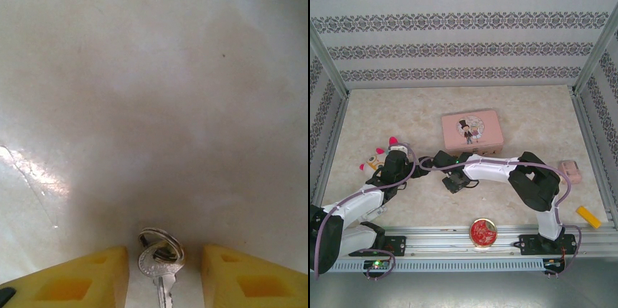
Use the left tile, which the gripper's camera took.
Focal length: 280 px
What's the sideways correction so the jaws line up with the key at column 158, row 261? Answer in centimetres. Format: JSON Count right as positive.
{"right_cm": -0.2}
